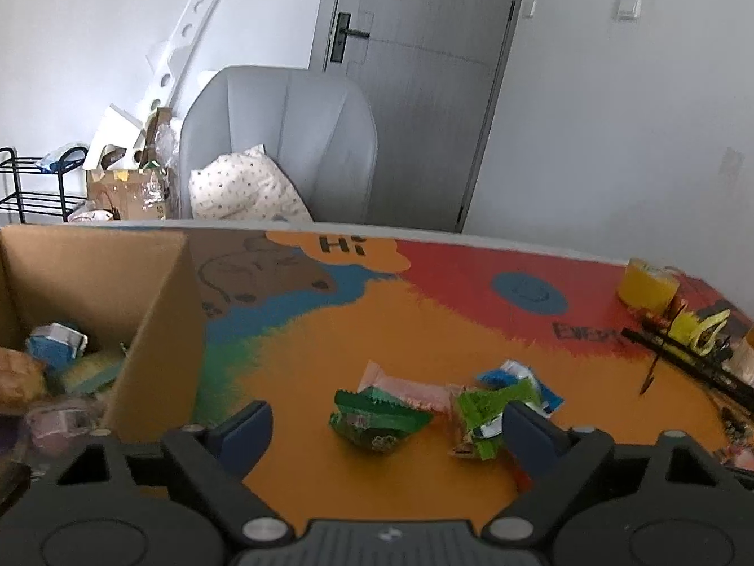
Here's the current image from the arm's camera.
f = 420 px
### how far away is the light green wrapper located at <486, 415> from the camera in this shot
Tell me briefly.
Roughly 9.8 inches from the viewpoint.

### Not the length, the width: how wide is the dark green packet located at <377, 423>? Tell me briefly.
The dark green packet located at <377, 423>: about 1.8 inches.

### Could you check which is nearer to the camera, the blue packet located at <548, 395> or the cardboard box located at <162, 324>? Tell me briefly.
The cardboard box, I think.

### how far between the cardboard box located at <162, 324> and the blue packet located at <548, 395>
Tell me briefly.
Somewhere around 9.9 inches.

